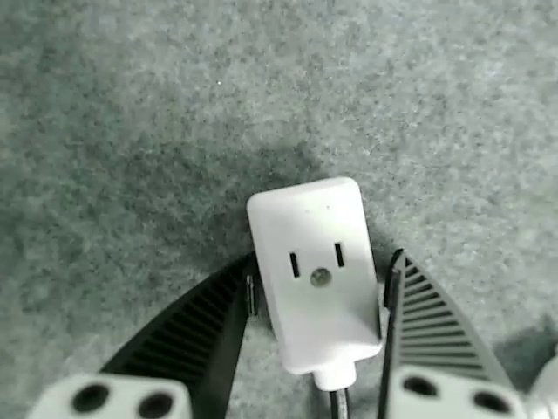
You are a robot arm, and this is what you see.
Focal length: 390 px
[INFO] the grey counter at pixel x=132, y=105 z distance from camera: 11.0 cm
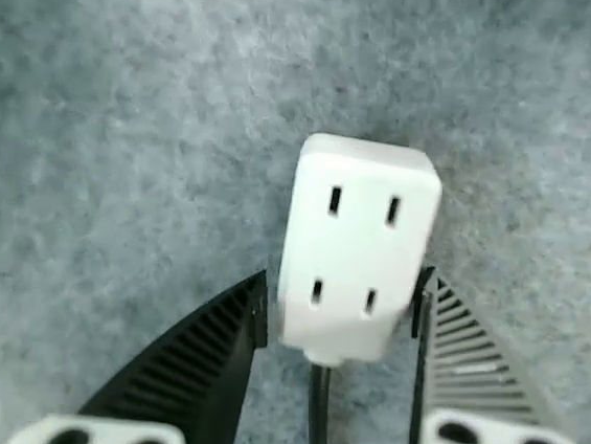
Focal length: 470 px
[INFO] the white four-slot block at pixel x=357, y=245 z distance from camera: 10.7 cm
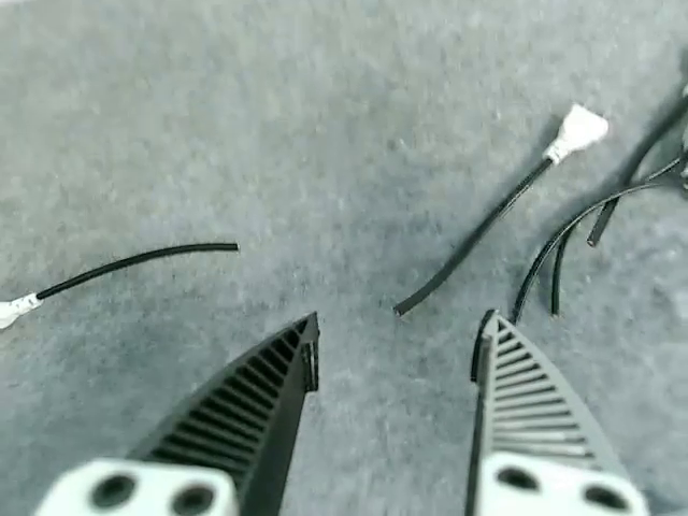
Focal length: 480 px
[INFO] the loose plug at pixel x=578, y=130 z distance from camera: 27.1 cm
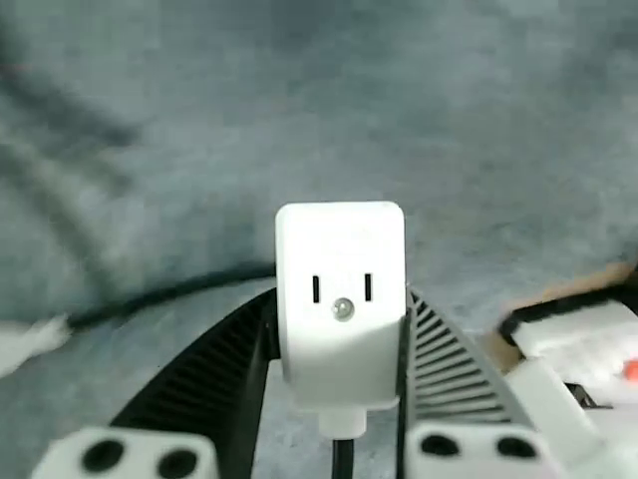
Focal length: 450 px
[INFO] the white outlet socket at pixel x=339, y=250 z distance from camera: 10.9 cm
